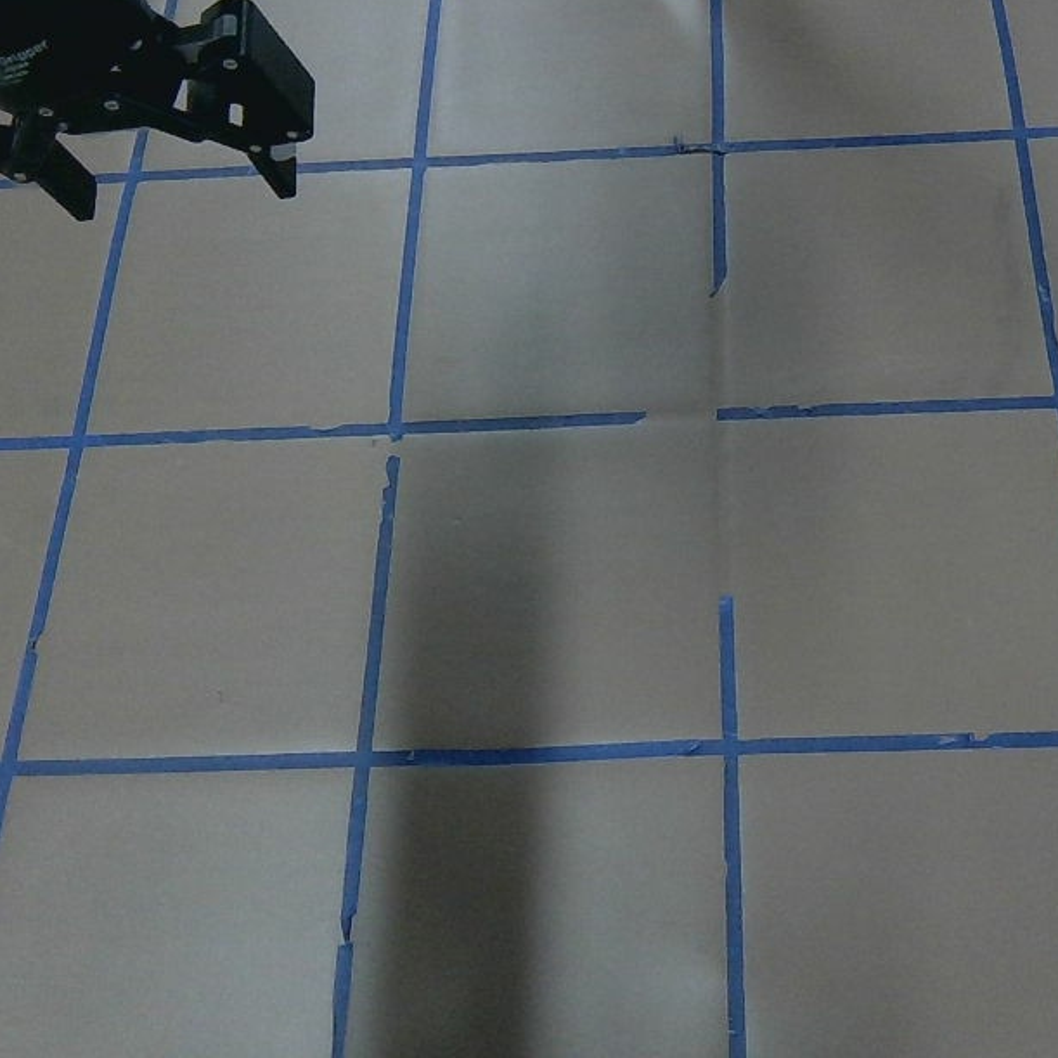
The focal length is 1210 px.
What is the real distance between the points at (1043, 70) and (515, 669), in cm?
63.9
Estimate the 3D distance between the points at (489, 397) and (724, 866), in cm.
37.2
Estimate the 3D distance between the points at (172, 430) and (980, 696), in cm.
61.4
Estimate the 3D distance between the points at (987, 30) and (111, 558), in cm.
80.2
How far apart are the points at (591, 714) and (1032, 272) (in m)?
0.462
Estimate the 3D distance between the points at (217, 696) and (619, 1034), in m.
0.345
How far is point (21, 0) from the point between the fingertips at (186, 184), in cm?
16.4
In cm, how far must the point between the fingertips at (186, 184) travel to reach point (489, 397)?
37.4
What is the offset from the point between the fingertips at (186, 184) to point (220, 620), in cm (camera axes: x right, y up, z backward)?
-10.0, -24.1, -29.4
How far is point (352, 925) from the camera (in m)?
0.749
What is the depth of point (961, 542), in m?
0.833
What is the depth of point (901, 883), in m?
0.745
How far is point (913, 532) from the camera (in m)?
0.837
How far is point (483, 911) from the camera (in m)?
0.749
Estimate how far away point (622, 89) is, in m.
1.011
